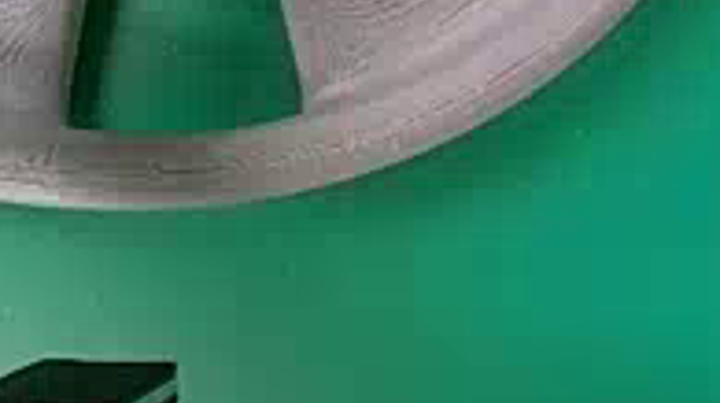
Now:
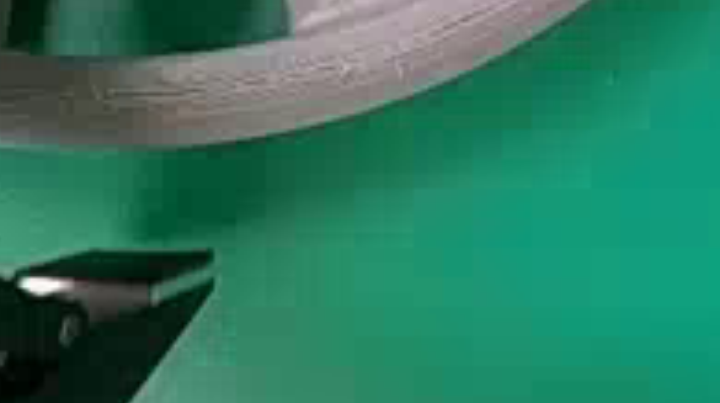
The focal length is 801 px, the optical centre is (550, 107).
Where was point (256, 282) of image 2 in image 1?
[282, 308]
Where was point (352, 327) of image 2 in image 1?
[364, 345]
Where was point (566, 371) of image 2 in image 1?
[548, 382]
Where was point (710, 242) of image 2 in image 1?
[673, 269]
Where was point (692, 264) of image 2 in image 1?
[657, 289]
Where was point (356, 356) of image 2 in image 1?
[367, 370]
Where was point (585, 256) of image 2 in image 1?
[563, 283]
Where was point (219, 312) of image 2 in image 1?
[251, 333]
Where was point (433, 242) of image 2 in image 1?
[433, 272]
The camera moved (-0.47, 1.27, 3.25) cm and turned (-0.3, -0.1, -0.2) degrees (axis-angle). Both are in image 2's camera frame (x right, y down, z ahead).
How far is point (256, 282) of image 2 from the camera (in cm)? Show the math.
Match in image 1: (282, 308)
Lens distortion: small
With the camera's turn undone = (282, 308) rotated by (0.3, 0.1, 0.2) degrees = (283, 303)
Parallax in x = 283 - 256 = 27 px
Pixels from centre = 283 - 550 = -267 px
Depth = (focal length · move right - pixels from centre · move ahead) / parallax = (801 · (-0.47) - (-267) · 3.25) / 27 = (-376.47 - (-867.75)) / 27 = 491.28 / 27 = 18.2 cm
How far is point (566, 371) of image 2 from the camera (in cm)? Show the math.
Match in image 1: (548, 382)
Lens distortion: small
With the camera's turn undone = (548, 382) rotated by (0.3, 0.1, 0.2) degrees = (548, 377)
Parallax in x = 548 - 566 = -18 px
Pixels from centre = 548 - 550 = -2 px
Depth = (focal length · move right - pixels from centre · move ahead) / parallax = (801 · (-0.47) - (-2) · 3.25) / (-18) = (-376.47 - (-6.5)) / (-18) = -369.97 / (-18) = 20.6 cm
